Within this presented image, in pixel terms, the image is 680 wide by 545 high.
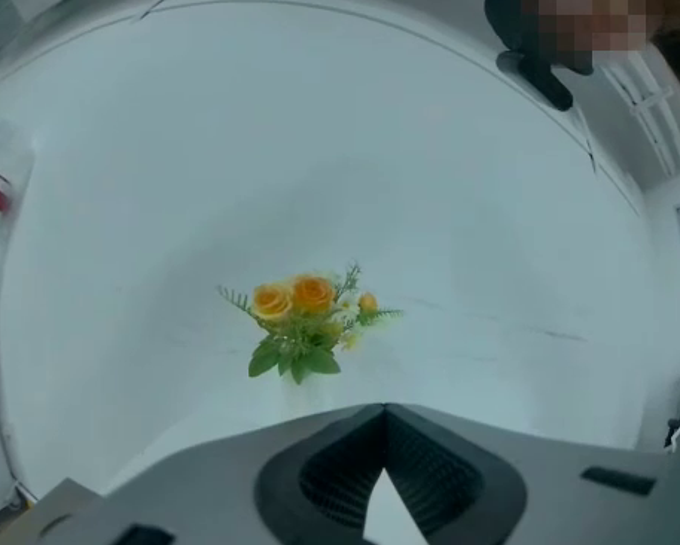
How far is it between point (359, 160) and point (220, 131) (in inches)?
13.03

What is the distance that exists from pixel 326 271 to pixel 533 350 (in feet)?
2.02

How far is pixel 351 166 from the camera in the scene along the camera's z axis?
492 millimetres

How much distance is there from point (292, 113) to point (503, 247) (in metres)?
0.64

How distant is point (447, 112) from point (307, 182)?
49.9cm

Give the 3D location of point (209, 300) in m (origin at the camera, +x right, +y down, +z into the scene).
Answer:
(-0.250, 0.048, 0.408)

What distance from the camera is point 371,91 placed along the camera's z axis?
544 mm

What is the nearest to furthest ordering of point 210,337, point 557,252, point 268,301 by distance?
1. point 268,301
2. point 210,337
3. point 557,252

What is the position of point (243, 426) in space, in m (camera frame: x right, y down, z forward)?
(-0.197, 0.288, 0.367)

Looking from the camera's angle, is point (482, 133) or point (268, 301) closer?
point (268, 301)

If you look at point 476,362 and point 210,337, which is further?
point 476,362

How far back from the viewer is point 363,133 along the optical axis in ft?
1.68

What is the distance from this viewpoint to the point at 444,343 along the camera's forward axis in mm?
446

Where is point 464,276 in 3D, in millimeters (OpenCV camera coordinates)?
(295, 5, 481)

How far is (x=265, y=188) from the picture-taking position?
18.07 inches

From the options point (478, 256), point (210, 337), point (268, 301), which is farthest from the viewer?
point (478, 256)

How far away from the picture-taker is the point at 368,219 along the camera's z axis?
0.47 m

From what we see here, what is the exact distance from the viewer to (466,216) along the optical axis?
1.677 feet

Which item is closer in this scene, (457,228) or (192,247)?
(192,247)

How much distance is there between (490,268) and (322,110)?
1.912 feet

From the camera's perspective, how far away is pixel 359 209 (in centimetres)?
47.5

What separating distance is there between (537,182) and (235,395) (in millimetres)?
1065

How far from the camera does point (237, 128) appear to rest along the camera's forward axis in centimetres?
47.7
